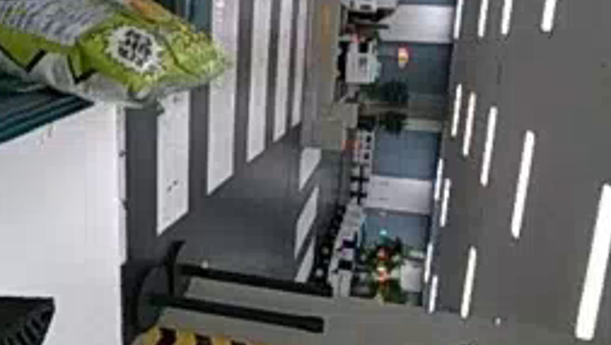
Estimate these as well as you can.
> I need the actual distance from the point at x=361, y=196 to the point at x=554, y=302, not the on-screen one.
~33.4 feet
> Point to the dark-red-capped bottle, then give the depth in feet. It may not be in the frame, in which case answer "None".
None
> Depth reading at the point at x=397, y=194?
~49.0 feet
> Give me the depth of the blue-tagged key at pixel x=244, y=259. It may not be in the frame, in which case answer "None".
None
